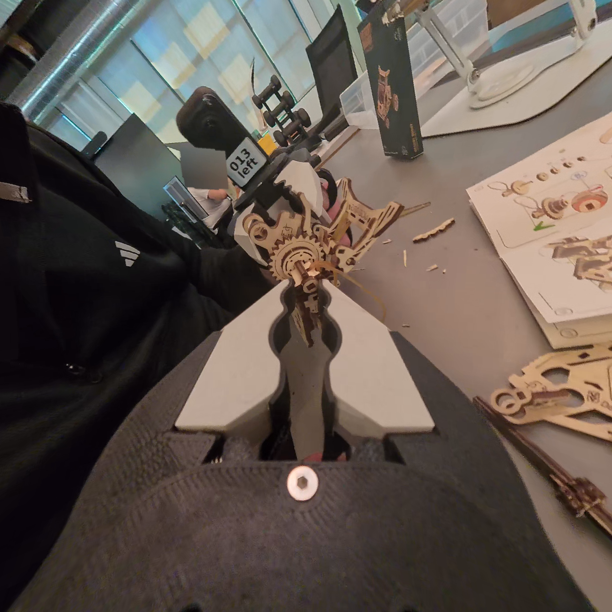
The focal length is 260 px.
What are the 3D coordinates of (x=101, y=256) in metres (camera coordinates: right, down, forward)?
(-0.185, -0.045, 0.231)

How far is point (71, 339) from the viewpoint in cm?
19.6

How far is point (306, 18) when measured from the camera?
399.3 cm

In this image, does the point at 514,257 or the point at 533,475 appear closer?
the point at 533,475

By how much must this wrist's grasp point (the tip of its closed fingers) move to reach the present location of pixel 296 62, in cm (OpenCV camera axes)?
(-16.2, -403.8, 412.3)

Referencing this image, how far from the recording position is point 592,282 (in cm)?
13.6

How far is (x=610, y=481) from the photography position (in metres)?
0.103

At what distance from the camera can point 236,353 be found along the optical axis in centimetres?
8.4

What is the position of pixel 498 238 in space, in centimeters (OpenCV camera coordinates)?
(15.0, -5.3, 20.1)

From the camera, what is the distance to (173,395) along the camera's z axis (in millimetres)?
70

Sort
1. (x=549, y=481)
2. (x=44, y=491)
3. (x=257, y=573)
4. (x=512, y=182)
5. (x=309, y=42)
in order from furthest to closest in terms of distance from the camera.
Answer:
(x=309, y=42), (x=512, y=182), (x=44, y=491), (x=549, y=481), (x=257, y=573)

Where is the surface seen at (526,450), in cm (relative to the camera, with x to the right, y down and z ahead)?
(10.3, 6.8, 12.0)

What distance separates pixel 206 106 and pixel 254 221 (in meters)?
0.139

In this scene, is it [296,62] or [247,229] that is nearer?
[247,229]

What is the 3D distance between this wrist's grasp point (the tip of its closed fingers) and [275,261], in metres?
0.022

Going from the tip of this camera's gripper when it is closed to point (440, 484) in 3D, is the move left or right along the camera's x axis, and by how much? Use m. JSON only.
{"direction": "right", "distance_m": 0.025}

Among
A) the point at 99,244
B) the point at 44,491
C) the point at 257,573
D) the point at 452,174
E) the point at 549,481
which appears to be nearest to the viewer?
the point at 257,573

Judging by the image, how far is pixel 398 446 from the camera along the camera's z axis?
6.0cm

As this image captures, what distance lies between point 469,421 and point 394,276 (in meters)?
0.210

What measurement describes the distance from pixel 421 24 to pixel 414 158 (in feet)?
0.543

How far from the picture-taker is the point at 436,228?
0.856 ft

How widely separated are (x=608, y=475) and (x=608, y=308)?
72 mm

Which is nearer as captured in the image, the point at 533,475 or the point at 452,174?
the point at 533,475

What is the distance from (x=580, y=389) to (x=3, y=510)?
293 millimetres

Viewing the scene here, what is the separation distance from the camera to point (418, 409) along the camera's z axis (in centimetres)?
6.8

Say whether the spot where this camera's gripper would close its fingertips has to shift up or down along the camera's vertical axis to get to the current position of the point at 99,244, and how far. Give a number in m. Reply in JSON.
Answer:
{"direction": "up", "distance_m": 0.042}

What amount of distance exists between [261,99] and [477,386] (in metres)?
1.467
